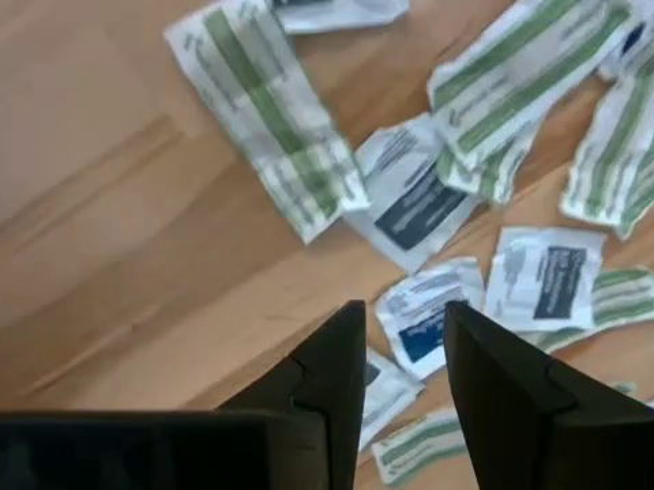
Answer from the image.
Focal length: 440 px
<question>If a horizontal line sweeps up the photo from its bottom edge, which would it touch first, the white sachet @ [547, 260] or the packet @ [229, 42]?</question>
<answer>the white sachet</answer>
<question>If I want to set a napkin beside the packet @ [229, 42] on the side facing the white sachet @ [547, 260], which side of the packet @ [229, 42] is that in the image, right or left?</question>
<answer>right</answer>
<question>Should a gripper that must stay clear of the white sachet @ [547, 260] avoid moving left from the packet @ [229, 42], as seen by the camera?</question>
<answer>no</answer>
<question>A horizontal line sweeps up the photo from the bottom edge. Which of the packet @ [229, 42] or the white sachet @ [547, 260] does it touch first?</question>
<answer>the white sachet</answer>
